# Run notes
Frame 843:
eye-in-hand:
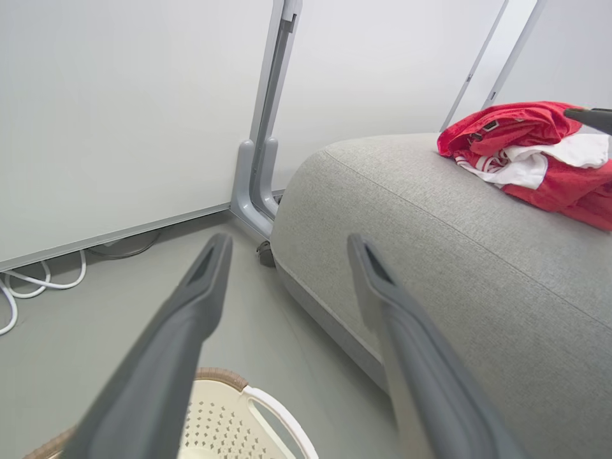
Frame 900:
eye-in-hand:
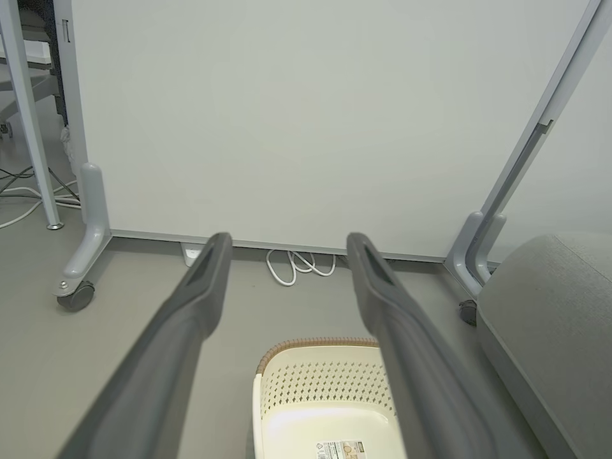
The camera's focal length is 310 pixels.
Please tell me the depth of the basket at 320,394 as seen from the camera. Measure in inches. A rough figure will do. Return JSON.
{"value_in": 21}
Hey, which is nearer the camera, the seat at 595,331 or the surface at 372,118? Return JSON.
{"value": "seat at 595,331"}
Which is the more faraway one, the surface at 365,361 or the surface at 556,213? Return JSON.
{"value": "surface at 556,213"}
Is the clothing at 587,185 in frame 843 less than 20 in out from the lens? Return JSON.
{"value": true}
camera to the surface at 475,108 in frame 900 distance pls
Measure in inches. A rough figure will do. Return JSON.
{"value_in": 27}
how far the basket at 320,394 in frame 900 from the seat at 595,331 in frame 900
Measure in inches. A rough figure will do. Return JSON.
{"value_in": 17}
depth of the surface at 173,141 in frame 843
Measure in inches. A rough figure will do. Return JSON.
{"value_in": 22}
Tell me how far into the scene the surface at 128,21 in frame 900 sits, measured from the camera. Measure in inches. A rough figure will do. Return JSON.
{"value_in": 20}
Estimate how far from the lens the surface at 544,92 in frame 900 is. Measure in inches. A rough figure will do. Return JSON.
{"value_in": 27}
